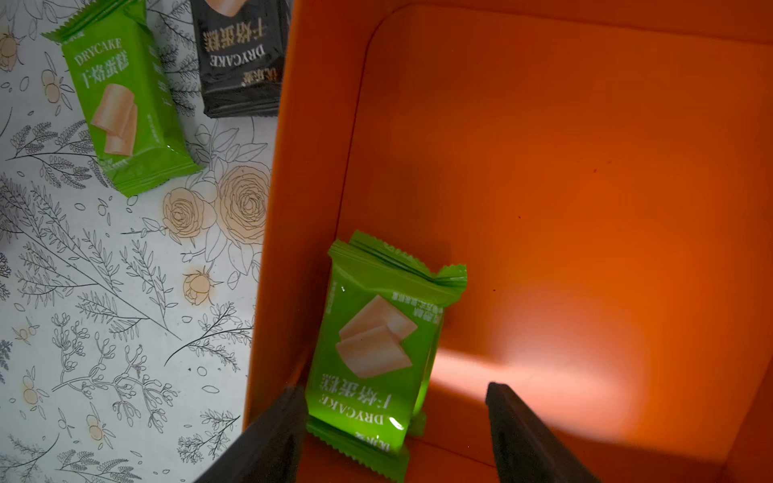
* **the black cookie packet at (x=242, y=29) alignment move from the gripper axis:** Left by 65 millimeters and up by 112 millimeters
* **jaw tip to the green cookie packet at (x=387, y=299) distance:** 31 millimeters
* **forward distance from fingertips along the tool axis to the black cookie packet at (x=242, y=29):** 83 millimeters
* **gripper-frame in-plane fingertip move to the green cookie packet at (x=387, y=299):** Left by 1 millimeter / up by 25 millimeters
